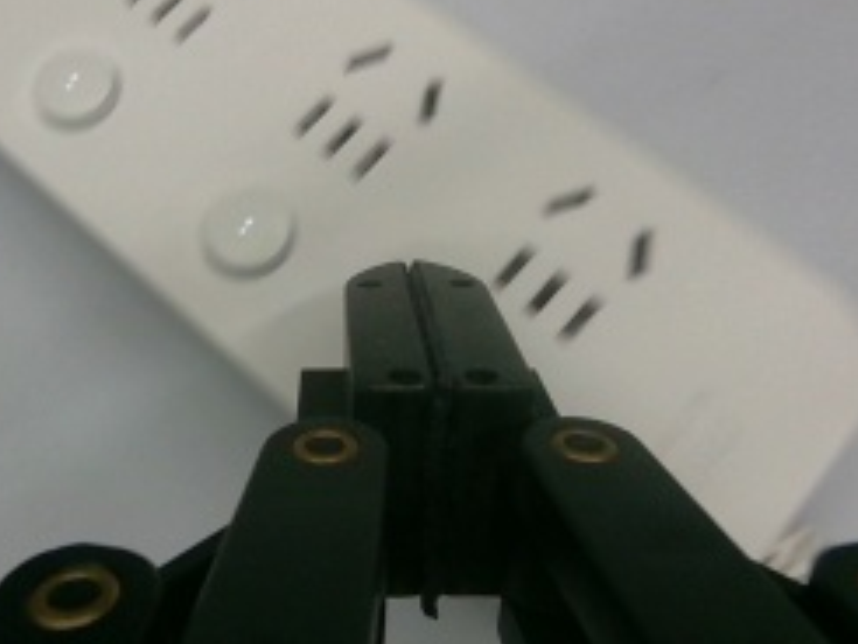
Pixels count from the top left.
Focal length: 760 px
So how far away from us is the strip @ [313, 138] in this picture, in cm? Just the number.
13

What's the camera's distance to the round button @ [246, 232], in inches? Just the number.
5

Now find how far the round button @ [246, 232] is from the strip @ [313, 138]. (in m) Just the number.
0.02

